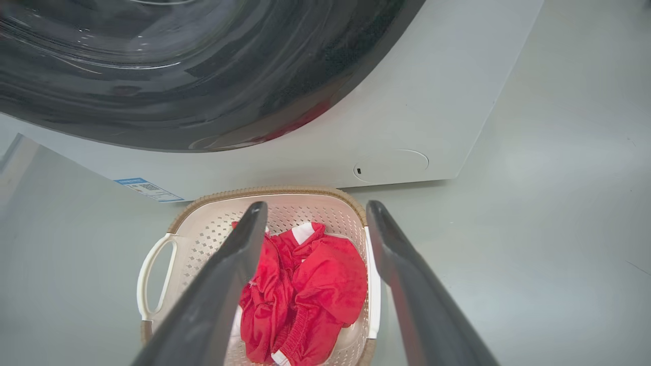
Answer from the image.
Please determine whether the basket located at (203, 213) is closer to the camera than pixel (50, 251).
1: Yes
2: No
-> 1
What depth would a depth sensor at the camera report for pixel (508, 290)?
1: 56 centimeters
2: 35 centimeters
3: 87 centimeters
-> 2
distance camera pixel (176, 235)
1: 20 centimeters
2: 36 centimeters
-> 2
